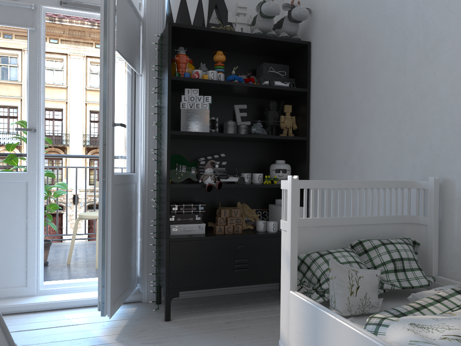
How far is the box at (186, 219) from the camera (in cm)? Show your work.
Endpoints: (169, 219), (202, 218)
Physical size ≈ 20.0 cm
Size in pixels = √((202 - 169)² + (219 - 218)²) = 33 px
Focal length ≈ 400 px
Distance from the camera = focal length · physical size / size in pixels = 400 · 20.0 / 33 = 242.4 cm
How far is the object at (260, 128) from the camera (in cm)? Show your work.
Endpoints: (237, 126), (280, 128)
Physical size ≈ 27.5 cm
Size in pixels = √((280 - 237)² + (128 - 126)²) = 43 px
Distance from the camera = focal length · physical size / size in pixels = 400 · 27.5 / 43 = 255.8 cm
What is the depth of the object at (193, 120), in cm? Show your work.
Endpoints: (180, 120), (209, 120)
Physical size ≈ 17.2 cm
Size in pixels = 209 - 180 = 29 px
Distance from the camera = focal length · physical size / size in pixels = 400 · 17.2 / 29 = 237.2 cm
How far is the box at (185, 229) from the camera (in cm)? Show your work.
Endpoints: (170, 230), (205, 228)
Physical size ≈ 21.4 cm
Size in pixels = √((205 - 170)² + (230 - 228)²) = 35 px
Distance from the camera = focal length · physical size / size in pixels = 400 · 21.4 / 35 = 244.6 cm
